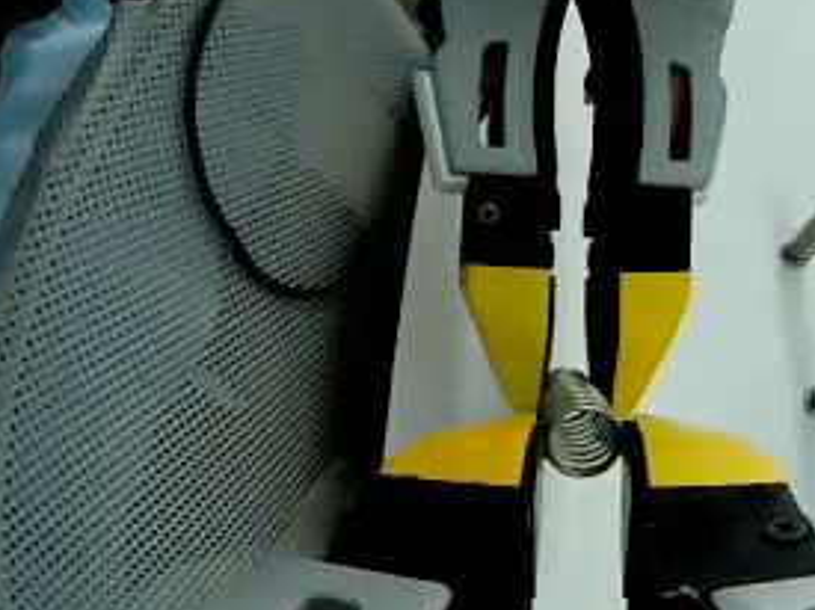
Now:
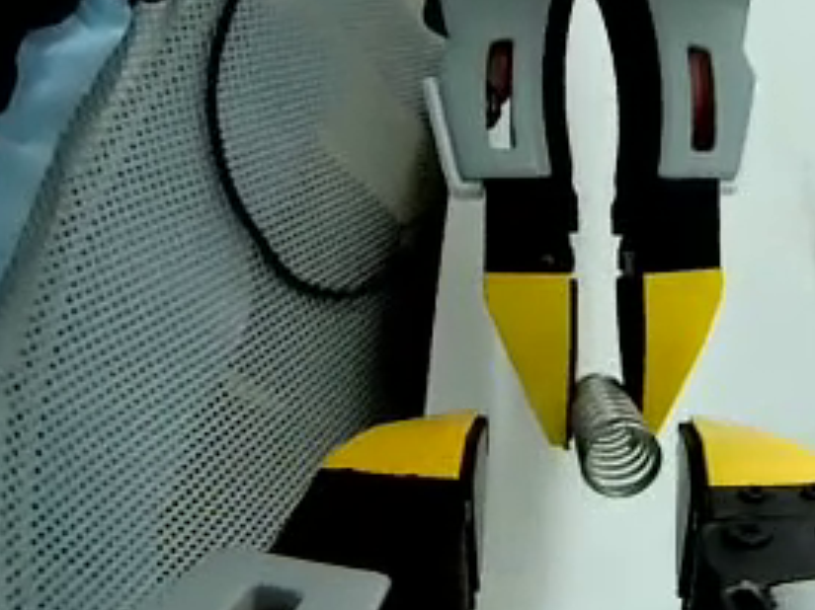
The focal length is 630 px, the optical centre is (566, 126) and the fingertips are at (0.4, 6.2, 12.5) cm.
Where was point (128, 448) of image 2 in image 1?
[99, 443]
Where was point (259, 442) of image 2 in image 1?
[225, 439]
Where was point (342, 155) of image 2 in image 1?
[314, 157]
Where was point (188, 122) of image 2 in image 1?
[165, 121]
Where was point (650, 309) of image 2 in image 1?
[624, 306]
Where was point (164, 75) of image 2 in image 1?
[143, 73]
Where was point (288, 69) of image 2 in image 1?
[265, 70]
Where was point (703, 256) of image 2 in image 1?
[675, 260]
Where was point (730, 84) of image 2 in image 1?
[706, 100]
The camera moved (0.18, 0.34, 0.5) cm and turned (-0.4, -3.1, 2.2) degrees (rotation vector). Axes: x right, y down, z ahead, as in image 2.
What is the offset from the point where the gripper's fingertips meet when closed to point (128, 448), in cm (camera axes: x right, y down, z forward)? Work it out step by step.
Same point in image 1: (99, 443)
Lens distortion: too large to triangulate
Depth by eye ≈ 15.8 cm
Right of the camera ≈ -15.2 cm
Down from the camera ≈ 11.2 cm
From the fingertips = (right, down, depth) - fingertips = (-15.2, 11.2, 15.8) - (0.4, 6.2, 12.5) = (-15.6, 5.0, 3.3) cm
Between the fingers? no
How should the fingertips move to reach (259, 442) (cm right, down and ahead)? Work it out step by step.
Same point in image 1: (225, 439)
Lens distortion: too large to triangulate
Depth by eye ≈ 20.7 cm
Right of the camera ≈ -12.3 cm
Down from the camera ≈ 12.7 cm
From the fingertips = (right, down, depth) - fingertips = (-12.3, 12.7, 20.7) - (0.4, 6.2, 12.5) = (-12.7, 6.5, 8.2) cm
Between the fingers? no
